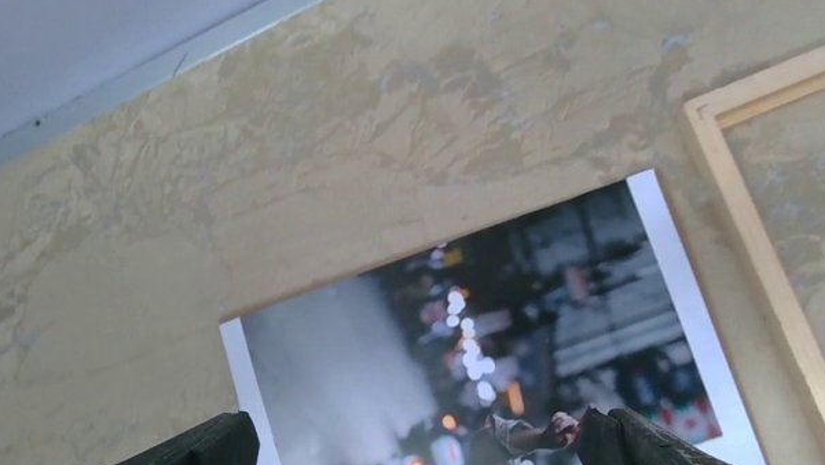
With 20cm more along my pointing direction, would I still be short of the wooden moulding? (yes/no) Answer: yes
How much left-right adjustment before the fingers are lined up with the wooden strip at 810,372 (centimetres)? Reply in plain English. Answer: The left/right displacement of the wooden strip at 810,372 relative to the tool tip is 21.4cm right.
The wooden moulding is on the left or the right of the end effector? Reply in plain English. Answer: Horizontally, the wooden moulding is offset from the gripper to the right.
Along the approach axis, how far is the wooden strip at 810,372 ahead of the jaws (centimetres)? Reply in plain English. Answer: Looking down the gripper's axis, the fingertips are behind the wooden strip at 810,372 by 12.7cm.
